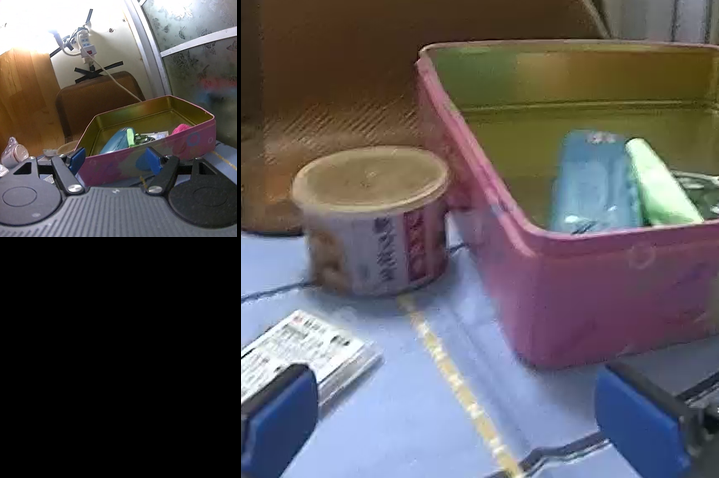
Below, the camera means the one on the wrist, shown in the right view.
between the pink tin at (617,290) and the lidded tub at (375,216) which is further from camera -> lidded tub
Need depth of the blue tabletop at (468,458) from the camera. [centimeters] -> 23.6
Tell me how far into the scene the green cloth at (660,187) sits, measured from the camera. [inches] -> 14.2
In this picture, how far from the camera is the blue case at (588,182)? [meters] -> 0.362
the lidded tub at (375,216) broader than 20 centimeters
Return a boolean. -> false
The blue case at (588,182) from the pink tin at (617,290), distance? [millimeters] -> 114
